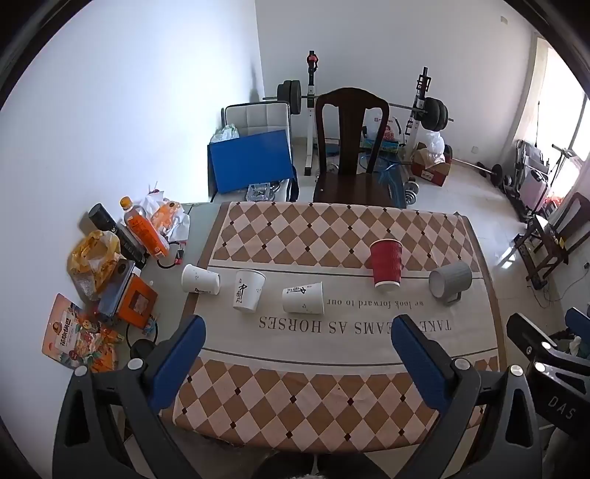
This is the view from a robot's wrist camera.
What's the depth of the checkered tablecloth located at x=332, y=387 in this frame? No need to be exact. Use a full sentence.
The depth at the checkered tablecloth located at x=332, y=387 is 414 millimeters.
For the grey mug located at x=451, y=282 and pixel x=403, y=282, which is farther from the camera? Use a full sentence.
Given the grey mug located at x=451, y=282 and pixel x=403, y=282, the farther one from the lens is pixel x=403, y=282.
When you look at this photo, can you tell me which of the two, the dark wooden chair located at x=350, y=147 or the red ribbed paper cup located at x=385, y=262, is positioned farther away from the camera that took it? Use a full sentence.
From the camera's viewpoint, the farther of the dark wooden chair located at x=350, y=147 and the red ribbed paper cup located at x=385, y=262 is the dark wooden chair.
Compared to the orange bottle located at x=144, y=227, how much farther from the lens is pixel x=465, y=175? No need to be exact. Use a full sentence.
The difference in camera distance, pixel x=465, y=175 minus the orange bottle located at x=144, y=227, is 1542 millimeters.
Give me the depth of pixel x=174, y=319. No need to be exact. Use a full sentence.
From where the picture was taken, pixel x=174, y=319 is about 513 millimeters away.
So is the blue box located at x=251, y=160 further from the camera than 900 millimeters, would you say?
Yes
Calculate the distance from the orange bottle located at x=144, y=227 to pixel x=174, y=319. No need to be exact. Use a full sentence.
The real-world distance between the orange bottle located at x=144, y=227 and pixel x=174, y=319 is approximately 260 millimeters.
Looking at this photo, what's the depth of pixel x=235, y=65? No need to be exact. Use a full sentence.
Relative to the camera, pixel x=235, y=65 sits at a depth of 1156 millimeters.
